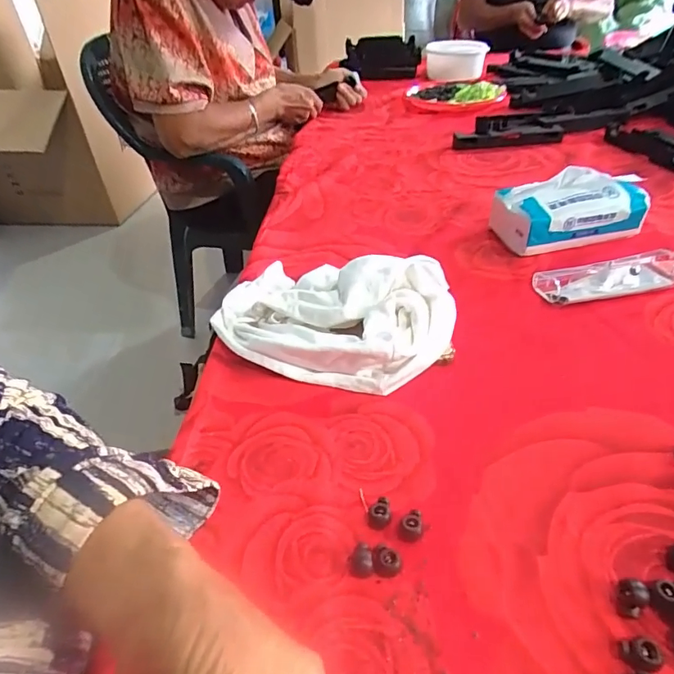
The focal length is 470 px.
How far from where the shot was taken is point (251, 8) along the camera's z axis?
94.8 centimetres

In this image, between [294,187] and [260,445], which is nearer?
[260,445]

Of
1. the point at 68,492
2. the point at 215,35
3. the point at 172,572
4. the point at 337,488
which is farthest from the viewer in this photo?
the point at 215,35

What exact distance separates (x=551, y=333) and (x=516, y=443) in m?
0.136

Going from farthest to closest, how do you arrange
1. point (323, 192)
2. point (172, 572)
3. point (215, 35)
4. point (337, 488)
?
point (215, 35)
point (323, 192)
point (337, 488)
point (172, 572)

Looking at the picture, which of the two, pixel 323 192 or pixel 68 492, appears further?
pixel 323 192

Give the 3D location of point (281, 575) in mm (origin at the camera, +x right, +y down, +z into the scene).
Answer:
(-33, 143, 282)

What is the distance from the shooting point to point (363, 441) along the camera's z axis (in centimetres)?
36.0

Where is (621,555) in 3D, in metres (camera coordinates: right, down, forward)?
(0.171, 0.131, 0.273)

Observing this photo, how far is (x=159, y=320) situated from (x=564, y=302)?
157.0cm

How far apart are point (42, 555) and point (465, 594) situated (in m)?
0.222

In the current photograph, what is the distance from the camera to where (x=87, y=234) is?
1822 mm

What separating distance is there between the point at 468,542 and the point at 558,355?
19.8 centimetres

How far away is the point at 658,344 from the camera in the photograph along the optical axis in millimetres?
407

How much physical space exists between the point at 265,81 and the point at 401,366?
2.703ft

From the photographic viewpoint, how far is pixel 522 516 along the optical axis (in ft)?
0.983

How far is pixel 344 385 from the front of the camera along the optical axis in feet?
1.319

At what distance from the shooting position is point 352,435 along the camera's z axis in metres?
0.365

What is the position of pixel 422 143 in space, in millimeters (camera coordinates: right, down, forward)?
(158, -355, 868)

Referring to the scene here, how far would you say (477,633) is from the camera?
252 millimetres

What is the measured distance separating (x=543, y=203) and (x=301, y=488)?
1.391 ft

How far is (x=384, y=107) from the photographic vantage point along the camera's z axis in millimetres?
1039

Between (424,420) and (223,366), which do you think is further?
(223,366)
